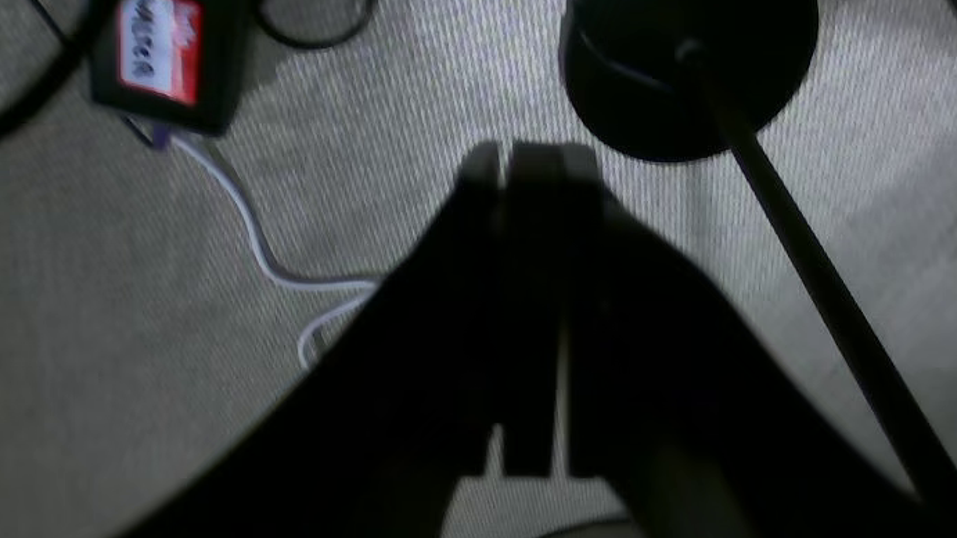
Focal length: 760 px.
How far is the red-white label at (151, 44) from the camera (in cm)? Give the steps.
Real size: about 5.2 cm
Opposite edges: (119, 43), (197, 47)
Size in the image = sqrt((197 - 119)^2 + (47 - 43)^2) = 78 px
Distance = focal length * real size / size in the image = 760 * 5.2 / 78 = 50.7 cm
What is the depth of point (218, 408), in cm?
91.6
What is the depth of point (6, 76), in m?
0.623
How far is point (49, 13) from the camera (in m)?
0.593
